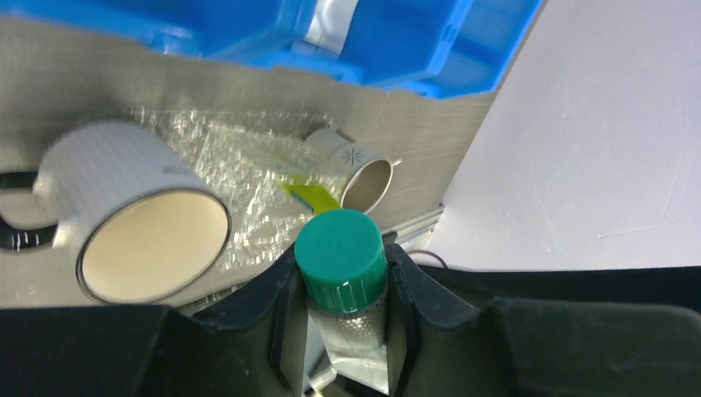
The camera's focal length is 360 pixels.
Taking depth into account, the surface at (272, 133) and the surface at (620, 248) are 26.5in apart.
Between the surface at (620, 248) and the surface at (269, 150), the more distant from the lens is the surface at (620, 248).
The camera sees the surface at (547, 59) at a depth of 26.5in.
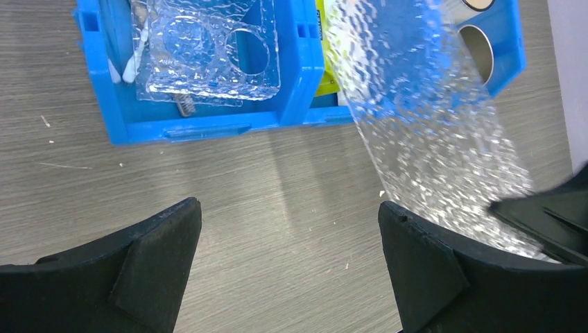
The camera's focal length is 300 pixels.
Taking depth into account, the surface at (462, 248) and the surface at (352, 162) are 12.0in apart.
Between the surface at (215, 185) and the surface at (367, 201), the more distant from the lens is the surface at (367, 201).
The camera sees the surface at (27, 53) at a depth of 9.8in.
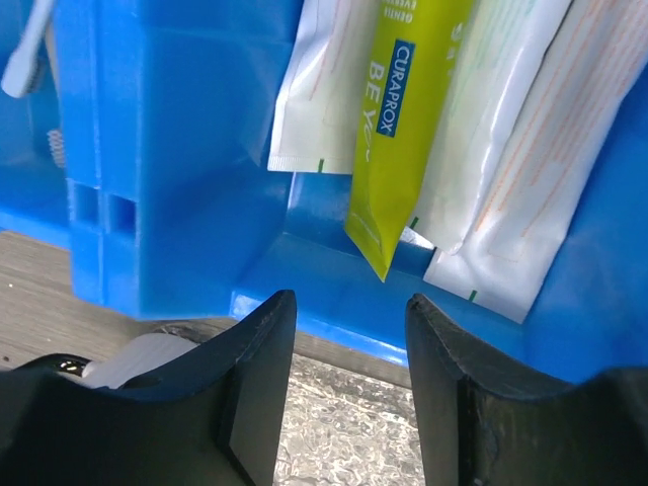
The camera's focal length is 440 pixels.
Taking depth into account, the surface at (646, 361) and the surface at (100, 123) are 5.8in apart.
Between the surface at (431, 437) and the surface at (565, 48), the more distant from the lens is the surface at (565, 48).
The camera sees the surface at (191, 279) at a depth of 5.8in.
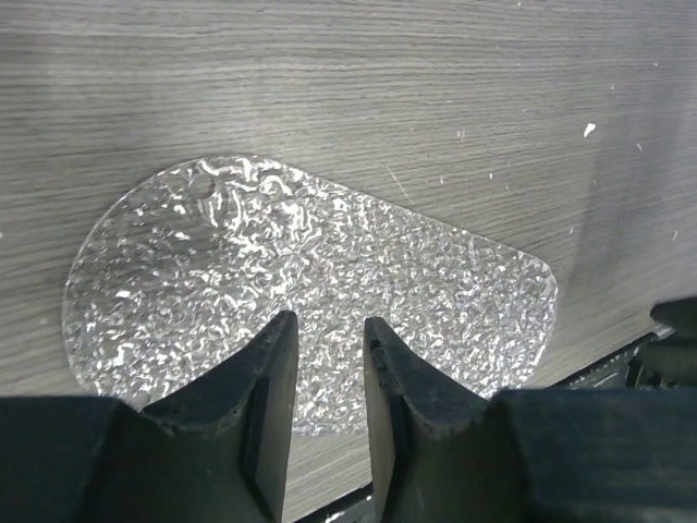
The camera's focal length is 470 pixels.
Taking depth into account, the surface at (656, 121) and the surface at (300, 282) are 10.9in apart.
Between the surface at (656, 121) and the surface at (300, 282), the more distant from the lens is the surface at (656, 121).
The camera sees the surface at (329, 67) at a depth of 6.8in.
